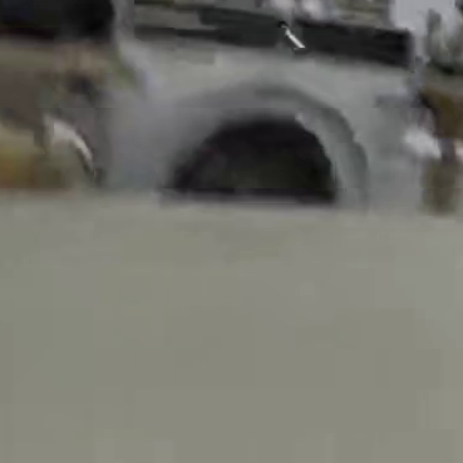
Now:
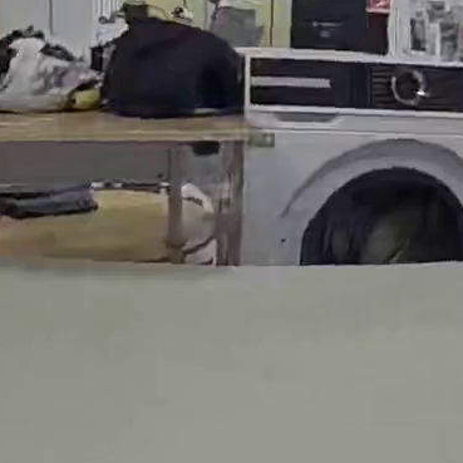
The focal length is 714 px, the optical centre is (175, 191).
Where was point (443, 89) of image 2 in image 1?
[319, 42]
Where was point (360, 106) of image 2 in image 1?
[236, 50]
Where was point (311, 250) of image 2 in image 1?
[176, 183]
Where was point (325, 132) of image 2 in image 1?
[200, 74]
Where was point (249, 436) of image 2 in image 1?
[93, 354]
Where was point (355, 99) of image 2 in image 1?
[232, 44]
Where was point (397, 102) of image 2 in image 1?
[273, 50]
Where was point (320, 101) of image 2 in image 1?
[197, 43]
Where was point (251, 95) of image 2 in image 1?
[129, 33]
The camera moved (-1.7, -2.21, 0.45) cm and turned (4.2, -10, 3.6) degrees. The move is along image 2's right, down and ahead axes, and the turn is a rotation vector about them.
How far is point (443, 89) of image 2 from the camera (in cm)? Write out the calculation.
Same point in image 1: (319, 42)
Lens distortion: too large to triangulate
Depth ~ 123.1 cm
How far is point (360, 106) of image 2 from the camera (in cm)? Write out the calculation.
Same point in image 1: (236, 50)
Lens distortion: too large to triangulate
Depth ~ 123.4 cm
